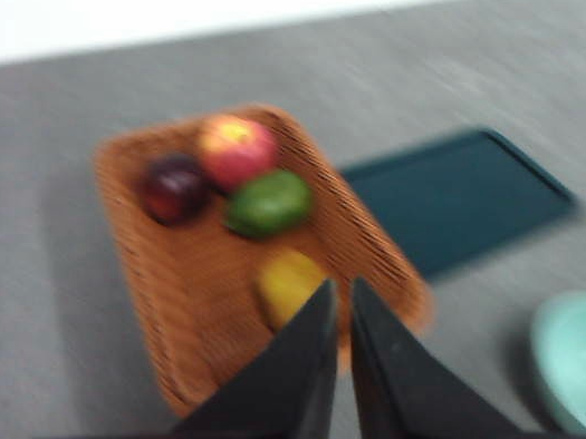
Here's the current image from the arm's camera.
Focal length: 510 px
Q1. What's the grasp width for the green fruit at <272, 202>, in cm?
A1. around 5.1 centimeters

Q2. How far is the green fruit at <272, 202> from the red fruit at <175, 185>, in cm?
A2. around 8.6 centimeters

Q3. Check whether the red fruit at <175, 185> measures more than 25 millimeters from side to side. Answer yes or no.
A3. yes

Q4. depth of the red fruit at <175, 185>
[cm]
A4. around 44.5 centimeters

